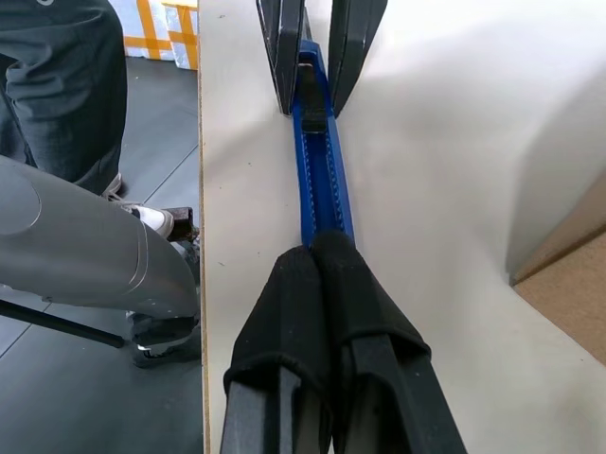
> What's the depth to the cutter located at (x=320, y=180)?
0.123 meters
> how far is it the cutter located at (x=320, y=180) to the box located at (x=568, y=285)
0.077 meters
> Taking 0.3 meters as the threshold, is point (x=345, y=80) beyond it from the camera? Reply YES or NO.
NO
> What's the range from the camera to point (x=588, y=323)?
0.103 meters
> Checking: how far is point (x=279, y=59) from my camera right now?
0.126 meters
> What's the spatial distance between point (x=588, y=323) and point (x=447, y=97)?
0.100 meters
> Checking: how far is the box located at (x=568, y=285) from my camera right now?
0.101 meters
